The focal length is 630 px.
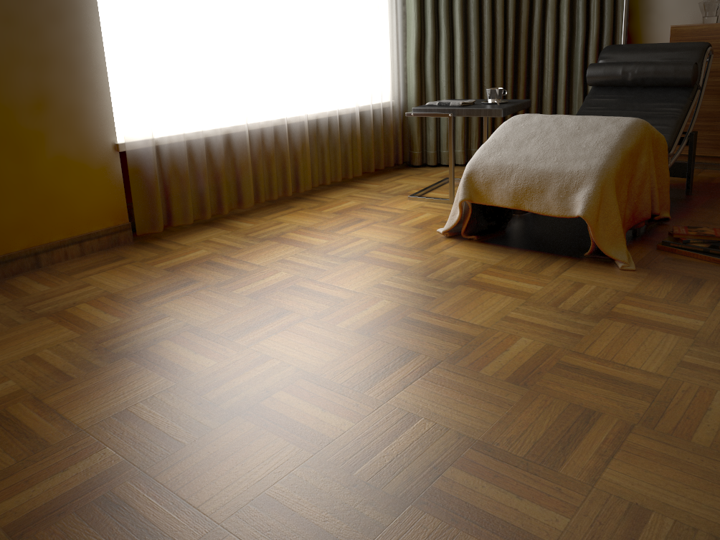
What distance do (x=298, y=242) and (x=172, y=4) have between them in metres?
1.26

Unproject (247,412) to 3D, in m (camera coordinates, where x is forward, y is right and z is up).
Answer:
(1.60, -0.28, -0.35)

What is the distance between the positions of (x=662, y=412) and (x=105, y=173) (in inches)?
95.8

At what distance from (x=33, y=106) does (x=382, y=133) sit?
222cm

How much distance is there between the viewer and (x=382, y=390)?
1.67 metres

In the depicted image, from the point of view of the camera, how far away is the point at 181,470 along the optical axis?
140 cm

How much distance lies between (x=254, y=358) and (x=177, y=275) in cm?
85

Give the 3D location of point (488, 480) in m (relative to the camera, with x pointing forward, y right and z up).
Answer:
(1.33, 0.26, -0.42)

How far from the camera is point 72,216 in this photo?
110 inches

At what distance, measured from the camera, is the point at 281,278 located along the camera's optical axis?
8.13 feet

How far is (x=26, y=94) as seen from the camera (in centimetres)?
253

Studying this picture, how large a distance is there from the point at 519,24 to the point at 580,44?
17.6 inches

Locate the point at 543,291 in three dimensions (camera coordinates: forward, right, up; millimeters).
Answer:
(2236, 645, -74)

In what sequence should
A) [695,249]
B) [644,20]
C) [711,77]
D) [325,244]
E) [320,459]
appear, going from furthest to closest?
1. [644,20]
2. [711,77]
3. [325,244]
4. [695,249]
5. [320,459]

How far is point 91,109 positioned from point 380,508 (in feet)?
7.39

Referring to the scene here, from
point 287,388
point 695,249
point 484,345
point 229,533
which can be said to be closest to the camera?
point 229,533

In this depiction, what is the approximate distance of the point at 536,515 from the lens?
1228 mm

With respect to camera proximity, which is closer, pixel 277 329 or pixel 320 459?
pixel 320 459

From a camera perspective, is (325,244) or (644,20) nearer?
(325,244)

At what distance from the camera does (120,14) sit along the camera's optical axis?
2.68 metres

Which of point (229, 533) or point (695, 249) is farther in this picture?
point (695, 249)

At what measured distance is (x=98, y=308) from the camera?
2.28 metres

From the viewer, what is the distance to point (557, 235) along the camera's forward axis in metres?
2.83
